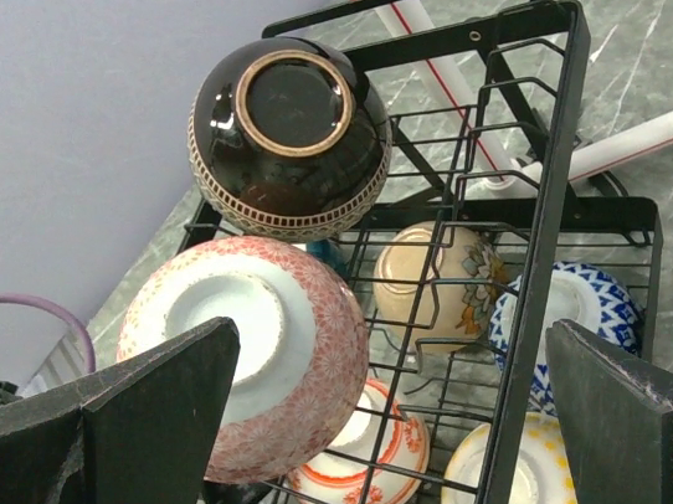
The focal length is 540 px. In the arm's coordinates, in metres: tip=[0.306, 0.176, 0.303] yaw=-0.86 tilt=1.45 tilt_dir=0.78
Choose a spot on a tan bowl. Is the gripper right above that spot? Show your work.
Tan bowl: at (455, 308)
Going straight down, the gripper lands at: (609, 490)
Offset right in the image ≈ -0.079 m
Offset up in the image ≈ 0.129 m
Image right, in the arm's axes = (cos(yaw), sin(yaw)) = (cos(-0.86), sin(-0.86)) = (0.652, -0.758)
Image up, in the arm's axes = (-sin(yaw), cos(yaw)) = (0.758, 0.652)
Move = offset right × image right + offset up × image up = -0.079 × (0.652, -0.758) + 0.129 × (0.758, 0.652) = (0.046, 0.144) m
New position = tip + move = (0.306, 0.176) + (0.046, 0.144) = (0.352, 0.320) m
Distance to move = √(0.046² + 0.144²) = 0.151 m
Lined up (within 0.02 m)? 0.151 ≥ 0.02, so no
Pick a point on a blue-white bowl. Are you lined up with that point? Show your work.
Blue-white bowl: at (590, 301)
Going straight down, the gripper lands at: (609, 490)
Offset right in the image ≈ 0.022 m, after correcting for the viewing angle (in raw pixels, the point is left of the landing spot)
Offset up in the image ≈ 0.105 m
Image right, in the arm's axes = (cos(yaw), sin(yaw)) = (cos(-0.86), sin(-0.86)) = (0.652, -0.758)
Image up, in the arm's axes = (-sin(yaw), cos(yaw)) = (0.758, 0.652)
Move = offset right × image right + offset up × image up = 0.022 × (0.652, -0.758) + 0.105 × (0.758, 0.652) = (0.094, 0.052) m
New position = tip + move = (0.306, 0.176) + (0.094, 0.052) = (0.400, 0.228) m
Distance to move = √(0.094² + 0.052²) = 0.107 m
Lined up (within 0.02 m)? 0.107 ≥ 0.02, so no
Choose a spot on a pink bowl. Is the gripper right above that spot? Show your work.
Pink bowl: at (250, 279)
Going straight down, the gripper lands at: (609, 490)
Offset right in the image ≈ -0.077 m
Offset up in the image ≈ 0.045 m
Image right, in the arm's axes = (cos(yaw), sin(yaw)) = (cos(-0.86), sin(-0.86)) = (0.652, -0.758)
Image up, in the arm's axes = (-sin(yaw), cos(yaw)) = (0.758, 0.652)
Move = offset right × image right + offset up × image up = -0.077 × (0.652, -0.758) + 0.045 × (0.758, 0.652) = (-0.016, 0.088) m
New position = tip + move = (0.306, 0.176) + (-0.016, 0.088) = (0.290, 0.264) m
Distance to move = √((-0.016)² + 0.088²) = 0.089 m
Lined up (within 0.02 m)? 0.089 ≥ 0.02, so no
